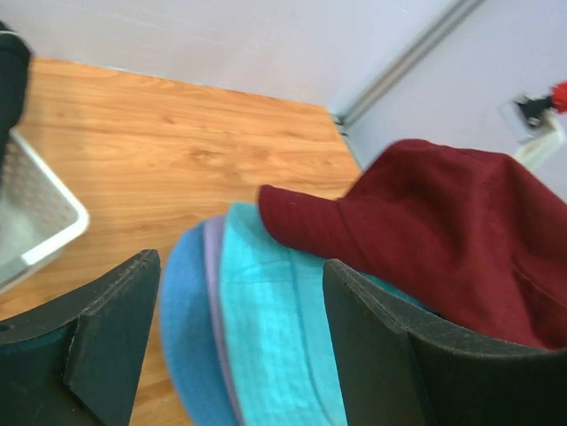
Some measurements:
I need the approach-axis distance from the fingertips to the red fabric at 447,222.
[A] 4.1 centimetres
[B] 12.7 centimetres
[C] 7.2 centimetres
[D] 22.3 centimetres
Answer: [A] 4.1 centimetres
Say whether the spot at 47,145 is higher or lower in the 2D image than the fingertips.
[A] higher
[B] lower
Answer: [A] higher
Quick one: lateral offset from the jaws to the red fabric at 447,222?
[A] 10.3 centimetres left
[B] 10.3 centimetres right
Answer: [B] 10.3 centimetres right
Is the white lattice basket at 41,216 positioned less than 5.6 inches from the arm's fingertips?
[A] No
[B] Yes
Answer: [A] No
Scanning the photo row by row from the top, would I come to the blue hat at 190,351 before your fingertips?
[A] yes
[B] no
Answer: [B] no
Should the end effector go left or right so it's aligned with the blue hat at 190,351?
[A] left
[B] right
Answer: [A] left
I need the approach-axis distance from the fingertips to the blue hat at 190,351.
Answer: 1.1 centimetres.
